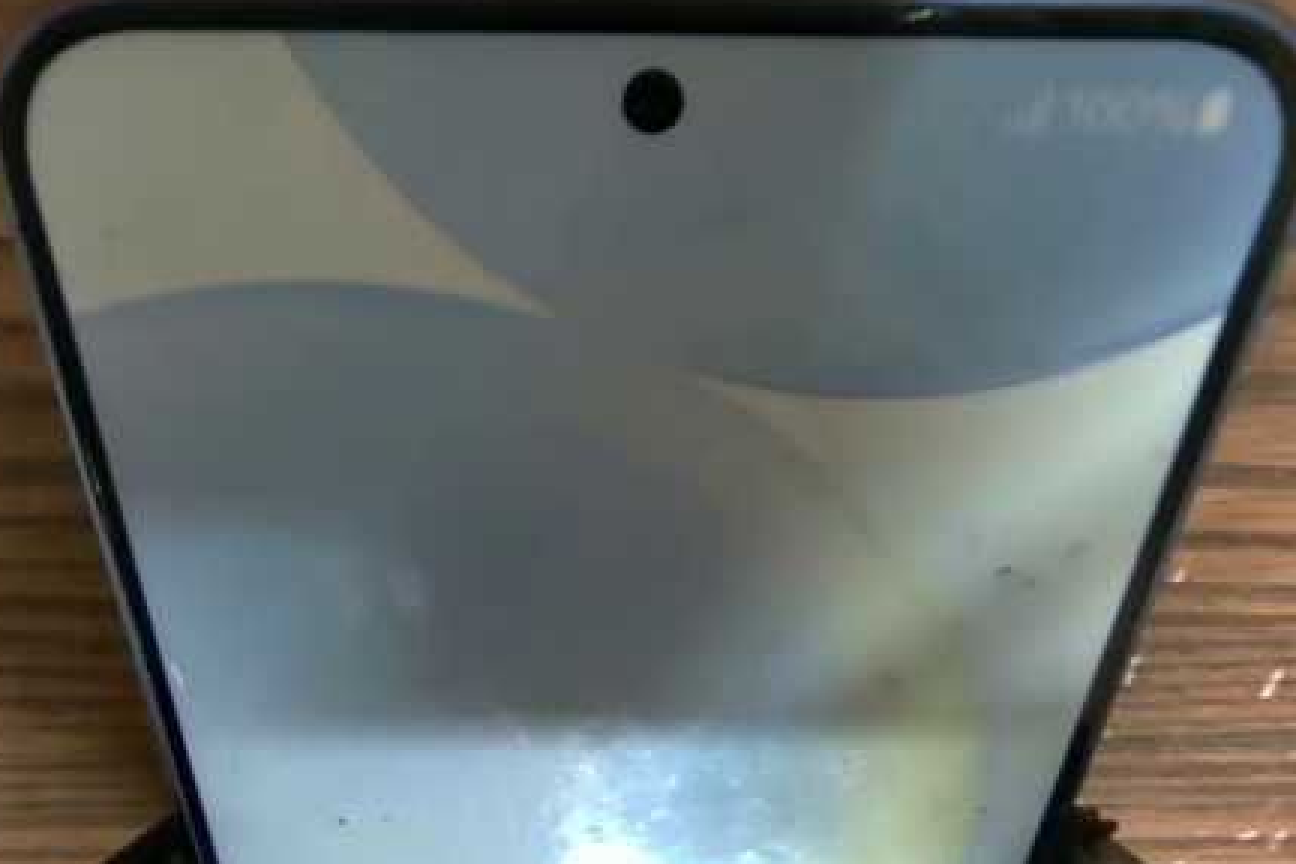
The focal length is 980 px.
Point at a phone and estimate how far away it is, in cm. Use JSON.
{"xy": [649, 331], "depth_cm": 6.0}
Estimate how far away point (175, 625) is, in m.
0.072
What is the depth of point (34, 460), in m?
0.076
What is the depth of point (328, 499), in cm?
6.6
